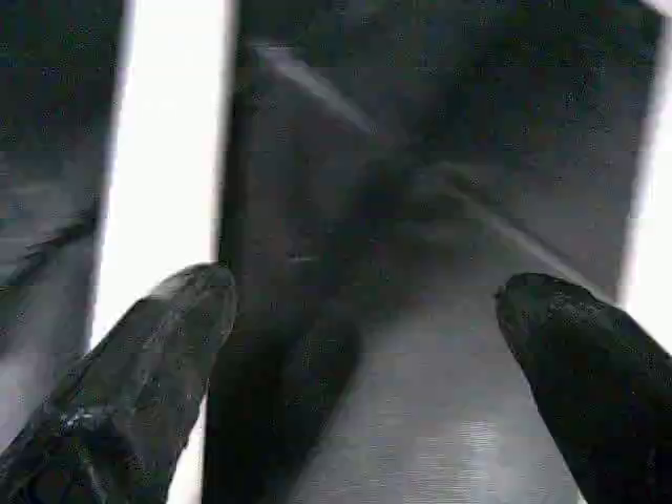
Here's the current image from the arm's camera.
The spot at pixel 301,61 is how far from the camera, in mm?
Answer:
195 millimeters.
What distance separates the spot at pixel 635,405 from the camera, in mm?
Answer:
67 millimeters.
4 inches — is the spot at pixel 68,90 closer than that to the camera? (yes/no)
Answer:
No.
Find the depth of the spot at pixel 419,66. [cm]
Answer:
22.1 centimeters.
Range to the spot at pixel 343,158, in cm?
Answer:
18.0 centimeters.
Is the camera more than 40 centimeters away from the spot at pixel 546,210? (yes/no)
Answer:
No.
